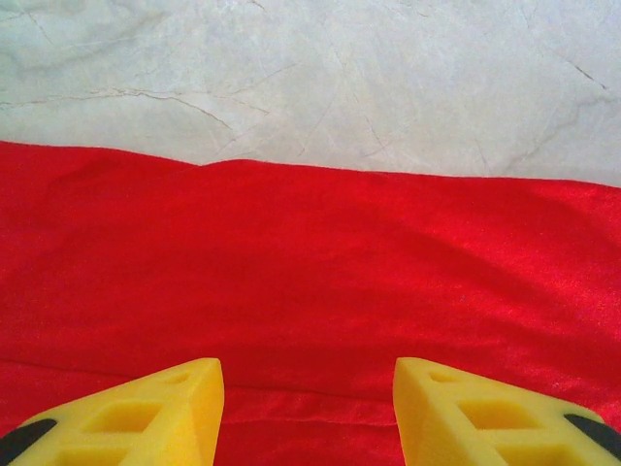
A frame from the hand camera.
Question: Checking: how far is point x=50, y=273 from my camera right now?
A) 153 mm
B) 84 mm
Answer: A) 153 mm

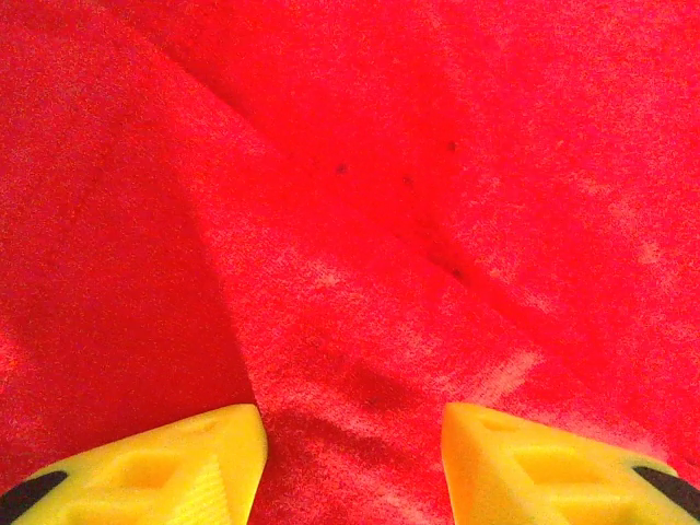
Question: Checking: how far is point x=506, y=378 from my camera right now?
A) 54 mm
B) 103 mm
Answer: B) 103 mm

